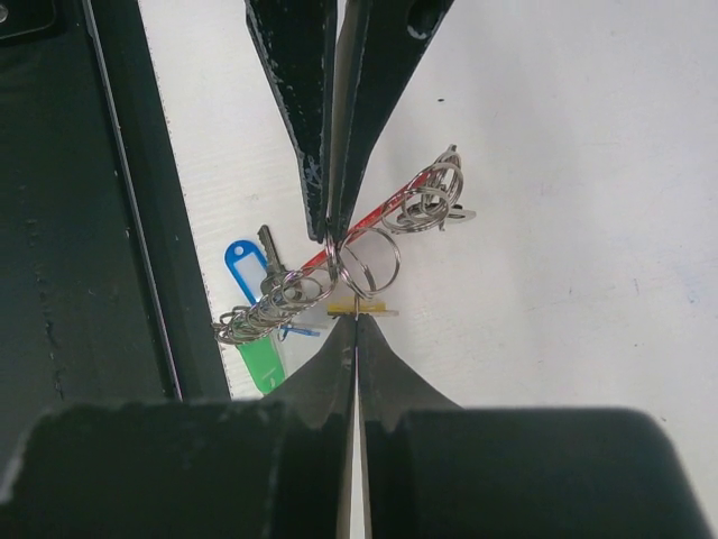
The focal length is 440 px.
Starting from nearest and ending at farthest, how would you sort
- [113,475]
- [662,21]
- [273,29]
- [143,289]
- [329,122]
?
1. [113,475]
2. [273,29]
3. [329,122]
4. [143,289]
5. [662,21]

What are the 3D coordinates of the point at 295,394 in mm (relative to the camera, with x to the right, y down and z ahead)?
(-12, 23, 83)

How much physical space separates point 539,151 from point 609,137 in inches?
1.93

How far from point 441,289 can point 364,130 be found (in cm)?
17.4

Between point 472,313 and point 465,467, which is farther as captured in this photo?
point 472,313

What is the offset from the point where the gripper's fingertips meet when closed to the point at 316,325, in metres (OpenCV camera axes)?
(-0.026, 0.013, 0.125)

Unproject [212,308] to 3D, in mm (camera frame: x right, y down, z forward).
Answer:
(-93, 20, 274)

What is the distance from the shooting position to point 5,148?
276 mm

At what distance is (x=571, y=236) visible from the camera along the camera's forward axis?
282 millimetres

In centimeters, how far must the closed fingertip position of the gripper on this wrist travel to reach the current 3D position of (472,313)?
14.7

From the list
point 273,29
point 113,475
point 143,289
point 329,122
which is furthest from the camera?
point 143,289

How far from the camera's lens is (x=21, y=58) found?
28.1 centimetres

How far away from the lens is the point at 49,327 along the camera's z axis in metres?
0.268

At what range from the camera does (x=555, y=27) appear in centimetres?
29.3

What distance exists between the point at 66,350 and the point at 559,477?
0.308 metres

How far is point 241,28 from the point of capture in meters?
0.289

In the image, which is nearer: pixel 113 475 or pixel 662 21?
pixel 113 475

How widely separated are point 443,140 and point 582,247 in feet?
0.372

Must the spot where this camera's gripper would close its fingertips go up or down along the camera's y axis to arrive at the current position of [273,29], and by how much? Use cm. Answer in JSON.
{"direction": "up", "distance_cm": 7.1}

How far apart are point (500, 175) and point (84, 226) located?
0.268m

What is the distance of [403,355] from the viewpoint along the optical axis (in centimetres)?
27.4

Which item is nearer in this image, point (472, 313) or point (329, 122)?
point (329, 122)

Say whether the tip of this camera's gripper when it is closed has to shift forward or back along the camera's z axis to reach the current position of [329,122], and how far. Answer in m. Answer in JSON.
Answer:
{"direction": "back", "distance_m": 0.034}

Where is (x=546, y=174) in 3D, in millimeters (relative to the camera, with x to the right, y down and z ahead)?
(122, -66, 285)

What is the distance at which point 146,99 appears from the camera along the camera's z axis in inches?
11.22

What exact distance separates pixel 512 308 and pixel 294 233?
146mm

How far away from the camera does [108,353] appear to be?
268 millimetres
